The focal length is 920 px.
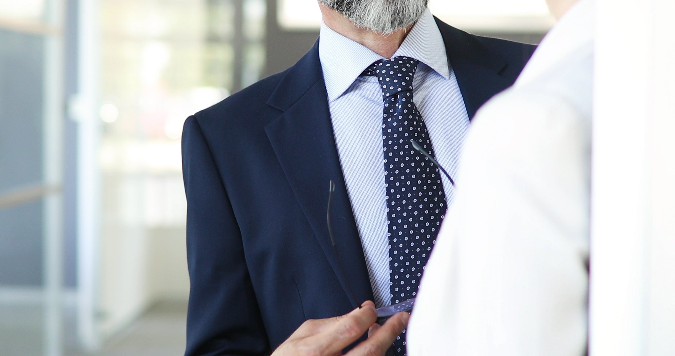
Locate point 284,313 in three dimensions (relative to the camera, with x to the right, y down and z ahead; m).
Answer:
(-0.06, 0.16, 1.10)

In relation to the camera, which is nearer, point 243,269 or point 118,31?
point 243,269

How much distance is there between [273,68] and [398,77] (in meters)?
4.06

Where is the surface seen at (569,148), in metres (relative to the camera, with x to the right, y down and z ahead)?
(0.14, -0.02, 0.55)

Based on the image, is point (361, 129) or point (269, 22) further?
point (269, 22)

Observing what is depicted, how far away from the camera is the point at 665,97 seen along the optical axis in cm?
52

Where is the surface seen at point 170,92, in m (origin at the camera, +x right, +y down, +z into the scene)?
(-1.14, -0.58, 6.23)

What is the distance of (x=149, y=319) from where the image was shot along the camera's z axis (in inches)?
250

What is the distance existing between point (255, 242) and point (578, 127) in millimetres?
598

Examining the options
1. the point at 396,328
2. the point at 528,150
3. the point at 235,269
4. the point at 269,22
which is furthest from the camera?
the point at 269,22

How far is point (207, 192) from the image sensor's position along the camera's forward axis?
3.67 feet

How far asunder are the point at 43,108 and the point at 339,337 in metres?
4.36

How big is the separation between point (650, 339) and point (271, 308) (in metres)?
0.63

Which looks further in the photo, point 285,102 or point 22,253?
point 22,253

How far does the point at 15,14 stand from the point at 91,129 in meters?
1.31

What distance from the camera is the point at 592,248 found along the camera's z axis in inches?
21.4

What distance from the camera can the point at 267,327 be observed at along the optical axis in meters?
1.12

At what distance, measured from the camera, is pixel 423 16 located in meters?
1.20

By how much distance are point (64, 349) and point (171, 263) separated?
1.21 m

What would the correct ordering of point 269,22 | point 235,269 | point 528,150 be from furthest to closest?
point 269,22
point 235,269
point 528,150

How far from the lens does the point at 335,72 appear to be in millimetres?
1185

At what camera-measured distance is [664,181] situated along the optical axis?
0.52 metres

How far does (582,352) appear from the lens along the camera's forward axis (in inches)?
22.1
